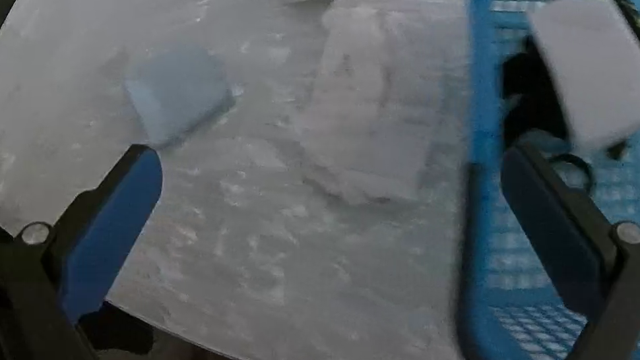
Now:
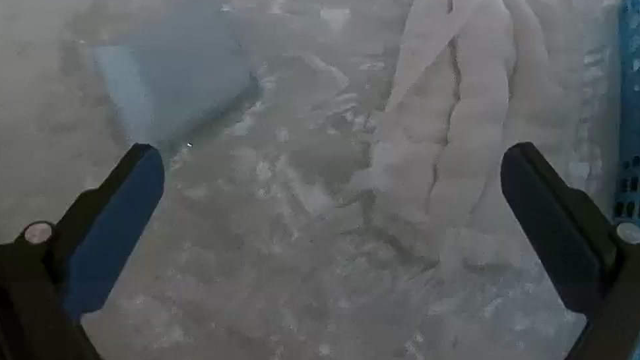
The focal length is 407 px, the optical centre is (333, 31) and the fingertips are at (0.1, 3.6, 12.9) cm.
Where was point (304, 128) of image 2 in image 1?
[262, 122]
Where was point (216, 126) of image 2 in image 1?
[206, 124]
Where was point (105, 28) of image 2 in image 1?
[128, 70]
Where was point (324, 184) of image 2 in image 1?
[275, 157]
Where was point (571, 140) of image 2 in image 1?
[433, 112]
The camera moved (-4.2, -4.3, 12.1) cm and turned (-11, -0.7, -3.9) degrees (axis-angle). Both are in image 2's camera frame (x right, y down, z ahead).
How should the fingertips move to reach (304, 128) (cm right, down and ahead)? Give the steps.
In image 1: (262, 122)
Lens distortion: small
Without the rotation = (262, 122) rotated by (11, 0.7, 3.9) degrees = (265, 38)
Disparity in y = 38 − 128 = -90 px
Pixels from centre = 38 − 31 = 7 px
Depth = (focal length × move down − pixels from centre × move ahead) / disparity = (407 × (-4.3) − 7 × 12.1) / (-90) = (-1750.1 − 84.7) / (-90) = -1834.8 / (-90) = 20.4 cm
Right of the camera ≈ -1.5 cm
Down from the camera ≈ 5.0 cm
From the fingertips = (right, down, depth) − fingertips = (-1.5, 5.0, 20.4) − (0.1, 3.6, 12.9) = (-1.6, 1.4, 7.5) cm
Between the fingers? no
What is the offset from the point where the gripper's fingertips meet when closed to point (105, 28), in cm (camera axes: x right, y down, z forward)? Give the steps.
In image 1: (128, 70)
Lens distortion: too large to triangulate
Depth ≈ 25.0 cm
Right of the camera ≈ -15.8 cm
Down from the camera ≈ -0.2 cm
From the fingertips = (right, down, depth) − fingertips = (-15.8, -0.2, 25.0) − (0.1, 3.6, 12.9) = (-15.9, -3.8, 12.1) cm
Between the fingers? no
